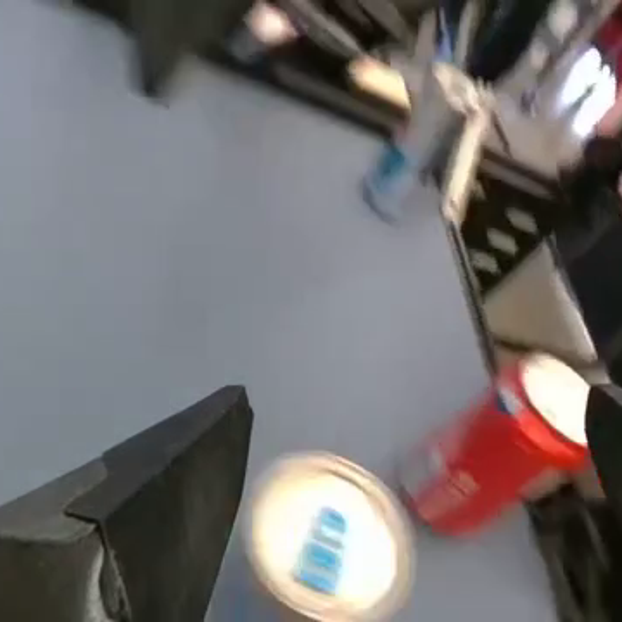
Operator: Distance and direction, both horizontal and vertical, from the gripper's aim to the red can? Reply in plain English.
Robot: Slide 2.4 inches right and 4.7 inches down.
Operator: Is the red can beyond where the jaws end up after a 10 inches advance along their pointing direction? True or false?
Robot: false
